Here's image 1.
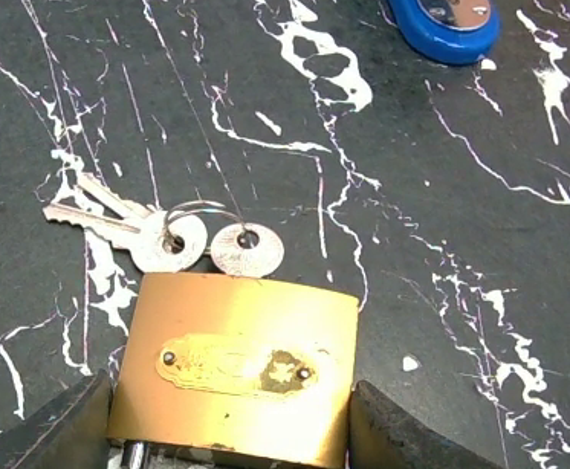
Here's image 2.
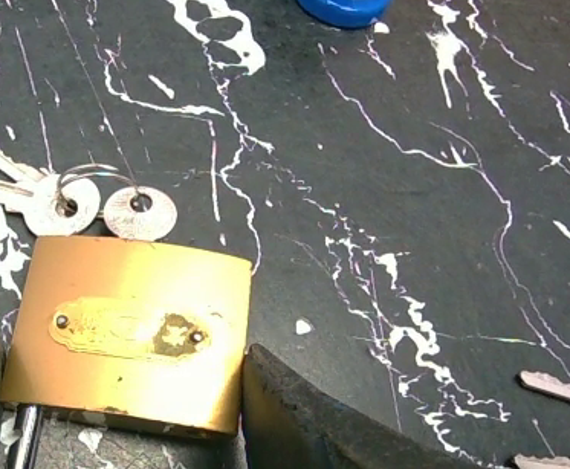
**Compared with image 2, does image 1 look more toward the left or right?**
left

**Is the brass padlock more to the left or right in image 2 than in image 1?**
left

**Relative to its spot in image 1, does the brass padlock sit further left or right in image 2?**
left

